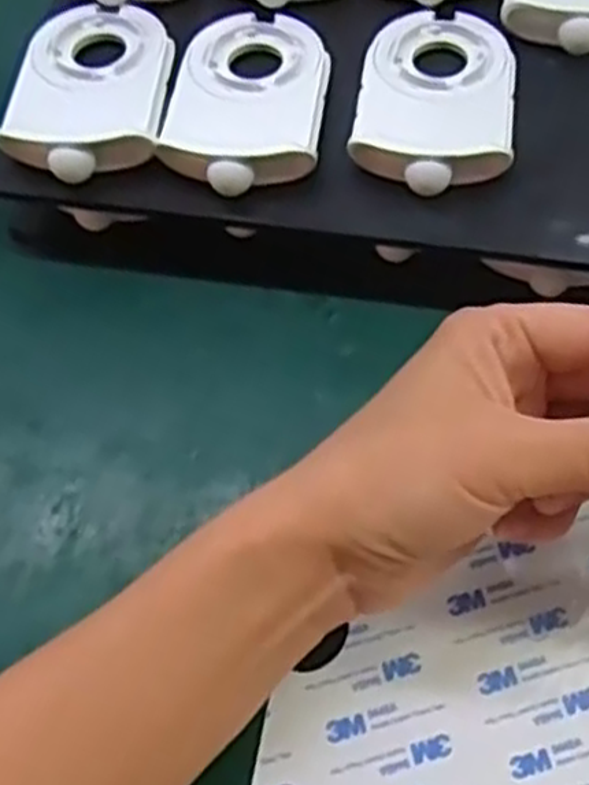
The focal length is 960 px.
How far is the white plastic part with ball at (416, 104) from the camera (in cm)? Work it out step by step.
Opposite edges: (431, 10), (431, 196)
Real size ≈ 7.0 cm
Size in pixels = 196 - 10 = 186 px
Depth = focal length · real size / size in pixels = 960 · 7.0 / 186 = 36.1 cm
